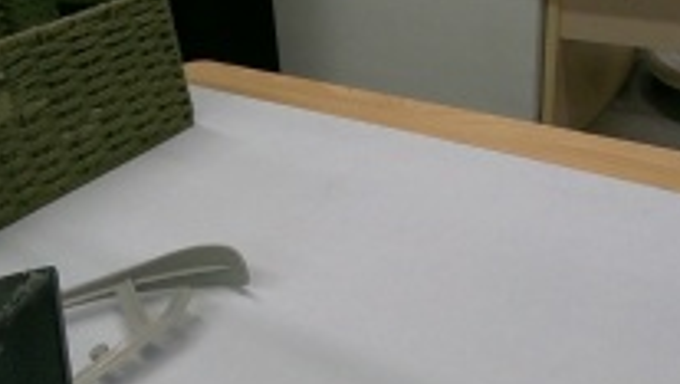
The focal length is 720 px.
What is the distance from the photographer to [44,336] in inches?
3.30

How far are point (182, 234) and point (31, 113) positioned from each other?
0.14m

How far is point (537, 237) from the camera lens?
0.42 m

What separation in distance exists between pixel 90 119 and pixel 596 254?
0.37 m

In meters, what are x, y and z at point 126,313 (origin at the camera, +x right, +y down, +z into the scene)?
(-0.118, 0.067, 0.391)

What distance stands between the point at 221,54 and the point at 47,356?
162.5 cm

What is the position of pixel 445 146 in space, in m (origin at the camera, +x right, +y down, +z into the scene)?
(0.078, -0.033, 0.531)

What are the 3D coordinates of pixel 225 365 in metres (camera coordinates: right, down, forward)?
(-0.057, 0.087, 0.351)

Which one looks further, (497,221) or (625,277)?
(497,221)

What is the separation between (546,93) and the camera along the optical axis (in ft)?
5.10

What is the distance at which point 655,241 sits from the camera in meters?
0.40

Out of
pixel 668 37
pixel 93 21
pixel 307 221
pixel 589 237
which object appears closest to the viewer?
pixel 589 237

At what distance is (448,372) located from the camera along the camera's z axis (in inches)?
12.99

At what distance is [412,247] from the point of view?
423 millimetres

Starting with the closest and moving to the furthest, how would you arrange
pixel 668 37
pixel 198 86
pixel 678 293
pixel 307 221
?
1. pixel 678 293
2. pixel 307 221
3. pixel 198 86
4. pixel 668 37

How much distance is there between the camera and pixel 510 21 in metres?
1.53

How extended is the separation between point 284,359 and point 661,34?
4.136 ft

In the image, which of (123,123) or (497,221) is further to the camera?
(123,123)

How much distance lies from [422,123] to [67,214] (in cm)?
28.1

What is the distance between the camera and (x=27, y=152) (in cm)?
50.1

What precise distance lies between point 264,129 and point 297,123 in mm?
27

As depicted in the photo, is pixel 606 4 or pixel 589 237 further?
pixel 606 4

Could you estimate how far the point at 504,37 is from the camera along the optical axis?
155.7 cm
